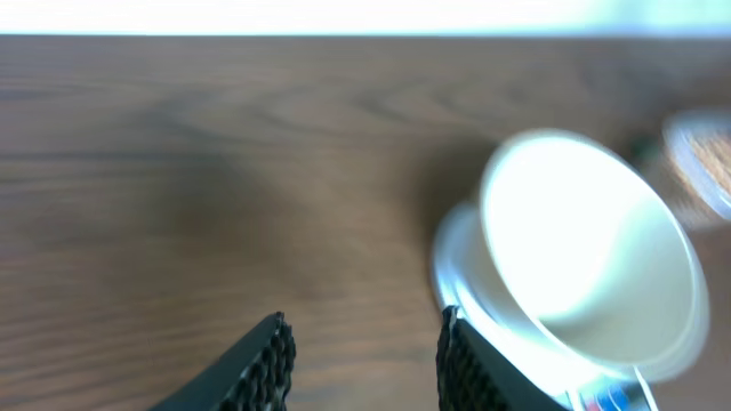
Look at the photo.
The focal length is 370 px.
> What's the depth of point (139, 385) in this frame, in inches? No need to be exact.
roughly 9 inches
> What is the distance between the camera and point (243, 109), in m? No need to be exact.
roughly 0.35 metres
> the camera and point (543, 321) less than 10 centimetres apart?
no
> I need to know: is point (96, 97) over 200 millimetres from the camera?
yes
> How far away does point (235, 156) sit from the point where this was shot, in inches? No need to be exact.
roughly 13 inches
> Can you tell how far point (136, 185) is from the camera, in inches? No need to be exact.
roughly 11 inches
